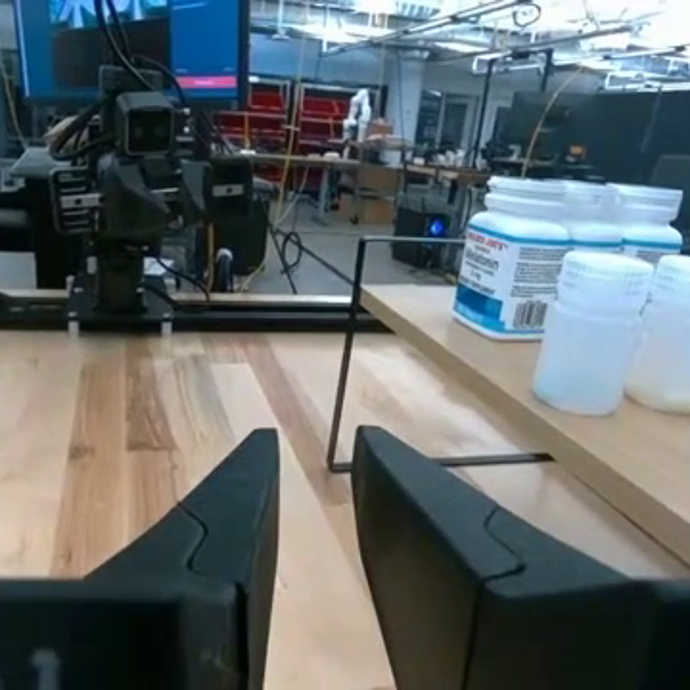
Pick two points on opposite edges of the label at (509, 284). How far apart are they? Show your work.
Real size ≈ 5.0 cm
Edge pixels: (501, 333), (517, 238)
Apparent size = √((517 - 501)² + (333 - 238)²) = 96 px
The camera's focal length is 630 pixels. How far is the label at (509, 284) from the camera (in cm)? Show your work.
Distance = focal length × real size / apparent size = 630 × 5.0 / 96 = 32.8 cm
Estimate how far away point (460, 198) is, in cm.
385.9
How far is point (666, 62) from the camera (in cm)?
370.7
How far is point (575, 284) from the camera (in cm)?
24.5
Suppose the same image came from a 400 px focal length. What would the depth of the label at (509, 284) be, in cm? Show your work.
Distance = focal length × real size / apparent size = 400 × 5.0 / 96 = 20.8 cm
